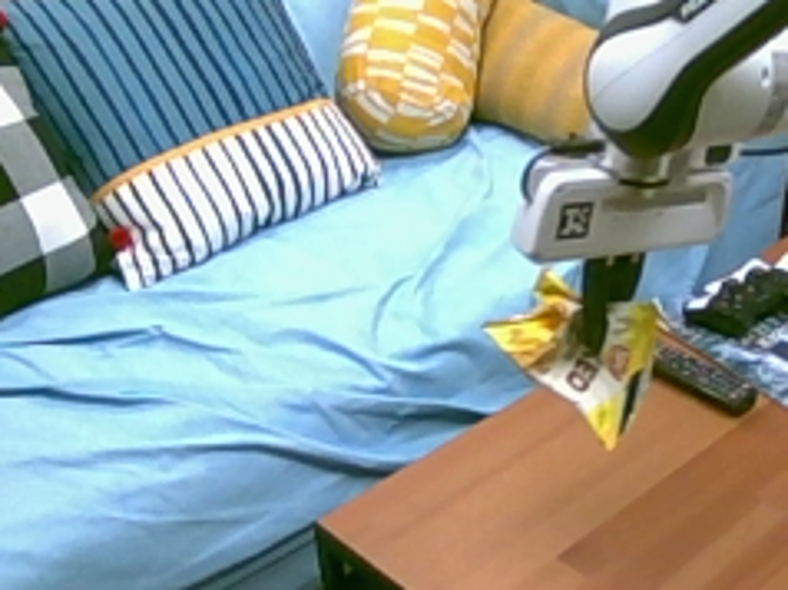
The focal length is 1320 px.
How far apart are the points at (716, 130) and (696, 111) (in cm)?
3.7
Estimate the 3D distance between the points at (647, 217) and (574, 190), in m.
0.085
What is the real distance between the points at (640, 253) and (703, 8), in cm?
30.6
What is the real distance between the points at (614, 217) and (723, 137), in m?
0.159
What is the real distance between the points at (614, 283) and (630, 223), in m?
0.058
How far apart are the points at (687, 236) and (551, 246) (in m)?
0.140
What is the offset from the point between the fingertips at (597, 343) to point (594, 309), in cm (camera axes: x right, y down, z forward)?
-0.3, -2.8, -2.8
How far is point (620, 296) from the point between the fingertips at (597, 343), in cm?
5.2
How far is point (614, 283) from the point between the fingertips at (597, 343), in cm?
6.5
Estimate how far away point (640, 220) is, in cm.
107.7
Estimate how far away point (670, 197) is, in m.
1.087
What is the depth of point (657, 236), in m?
1.097
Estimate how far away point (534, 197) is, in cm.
101.7
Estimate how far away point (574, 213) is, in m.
1.037
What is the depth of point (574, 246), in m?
1.050
